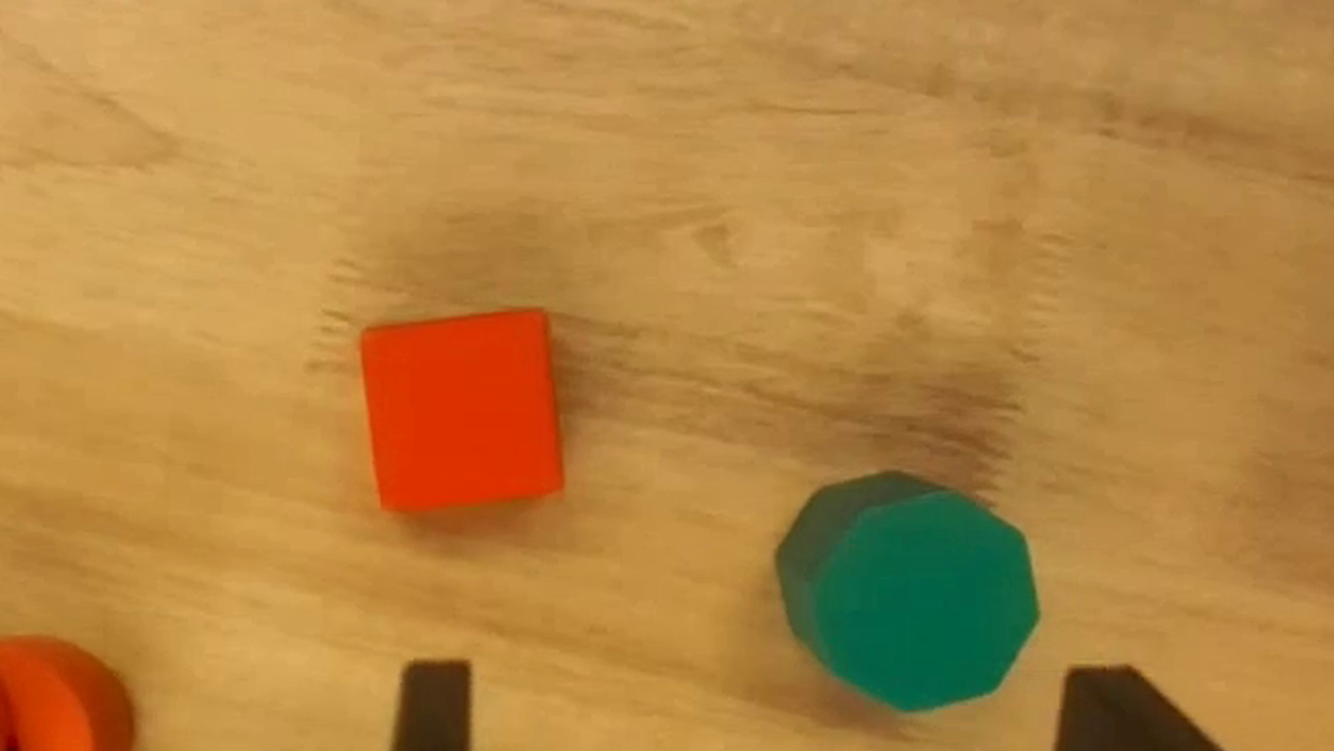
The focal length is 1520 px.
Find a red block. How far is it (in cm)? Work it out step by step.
Pixel: (456, 377)
Opposite edges: (452, 319), (473, 504)
Size in pixels = sqrt((473 - 452)^2 + (504 - 319)^2) = 186 px
True size: about 3.2 cm
Distance = focal length * true size / size in pixels = 1520 * 3.2 / 186 = 26.2 cm
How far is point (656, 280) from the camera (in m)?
0.289
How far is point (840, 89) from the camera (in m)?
0.284
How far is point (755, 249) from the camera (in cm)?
28.8
